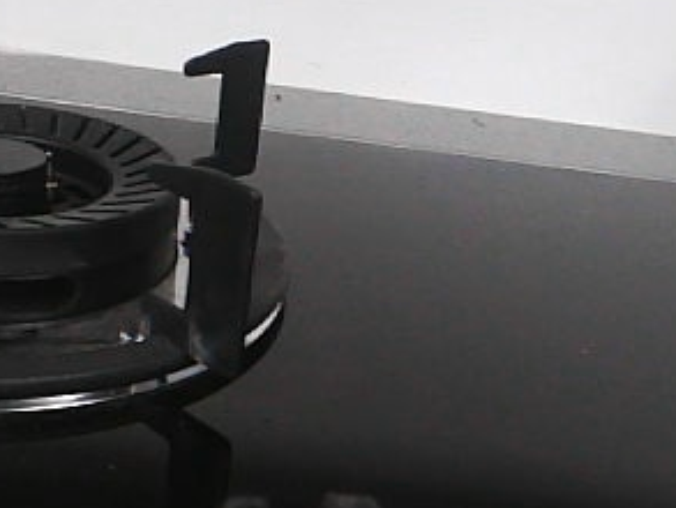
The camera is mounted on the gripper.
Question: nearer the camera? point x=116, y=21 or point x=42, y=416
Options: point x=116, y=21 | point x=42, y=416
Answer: point x=42, y=416

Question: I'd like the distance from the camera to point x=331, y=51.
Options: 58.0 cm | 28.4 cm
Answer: 58.0 cm

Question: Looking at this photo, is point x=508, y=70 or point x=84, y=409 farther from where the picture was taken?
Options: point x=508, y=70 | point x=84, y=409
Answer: point x=508, y=70

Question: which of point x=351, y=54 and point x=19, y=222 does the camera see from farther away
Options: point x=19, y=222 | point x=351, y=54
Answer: point x=351, y=54

